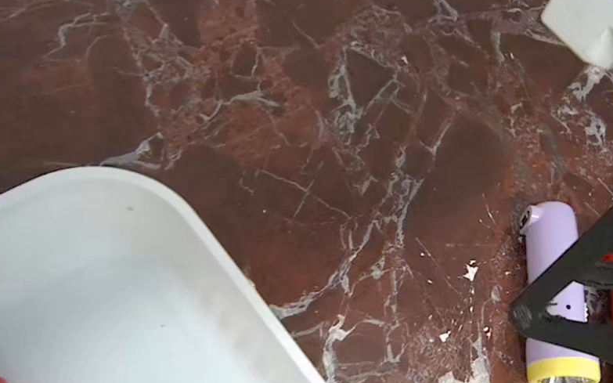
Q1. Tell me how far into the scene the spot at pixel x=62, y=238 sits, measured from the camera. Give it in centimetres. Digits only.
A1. 29.2

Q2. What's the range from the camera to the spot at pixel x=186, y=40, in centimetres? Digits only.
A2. 38.9

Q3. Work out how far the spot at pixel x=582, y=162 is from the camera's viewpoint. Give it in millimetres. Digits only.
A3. 415

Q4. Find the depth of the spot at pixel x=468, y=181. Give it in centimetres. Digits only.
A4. 38.6

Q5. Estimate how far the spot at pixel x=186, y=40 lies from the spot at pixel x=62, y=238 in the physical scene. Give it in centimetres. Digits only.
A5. 15.8

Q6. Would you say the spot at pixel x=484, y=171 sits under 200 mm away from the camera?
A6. no

